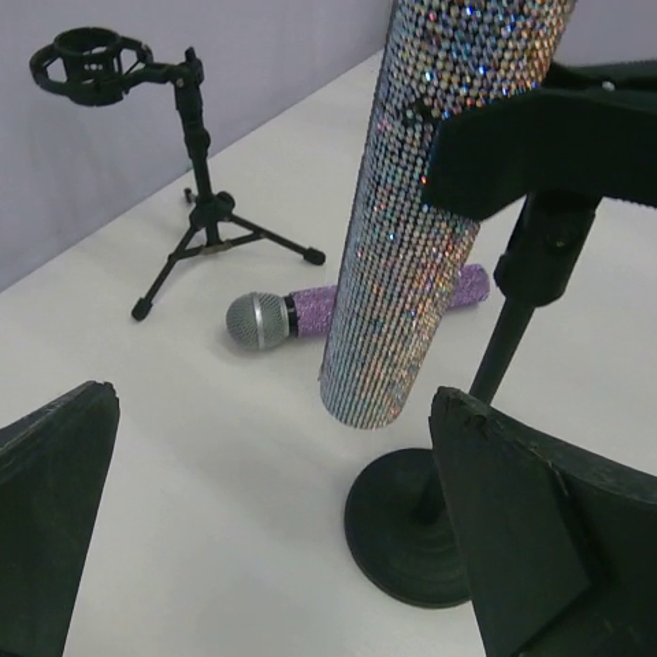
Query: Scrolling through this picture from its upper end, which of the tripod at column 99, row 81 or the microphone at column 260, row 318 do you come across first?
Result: The tripod
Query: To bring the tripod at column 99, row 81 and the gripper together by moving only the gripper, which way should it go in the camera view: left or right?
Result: Left
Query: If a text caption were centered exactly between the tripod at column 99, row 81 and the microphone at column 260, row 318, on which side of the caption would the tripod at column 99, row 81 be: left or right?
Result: Left
